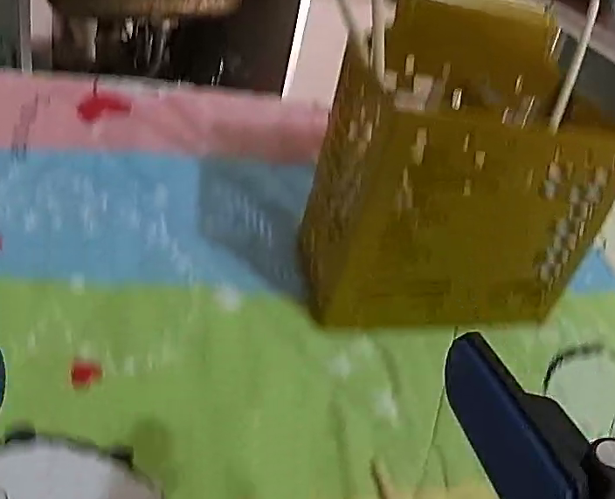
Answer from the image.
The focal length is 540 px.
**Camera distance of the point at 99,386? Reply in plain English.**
The depth is 0.218 meters.

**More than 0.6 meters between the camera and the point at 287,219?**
No.

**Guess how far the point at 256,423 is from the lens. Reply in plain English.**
It's roughly 0.226 meters from the lens.

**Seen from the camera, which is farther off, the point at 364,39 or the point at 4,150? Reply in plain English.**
Looks like the point at 4,150.

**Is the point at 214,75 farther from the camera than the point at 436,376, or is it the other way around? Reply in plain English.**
The point at 214,75 is deeper.

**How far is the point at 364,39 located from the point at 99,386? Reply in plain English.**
About 0.201 meters apart.

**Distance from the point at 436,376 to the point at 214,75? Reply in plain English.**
Looks like 1.283 meters.

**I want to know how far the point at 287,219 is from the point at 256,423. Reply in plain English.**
Roughly 0.140 meters.

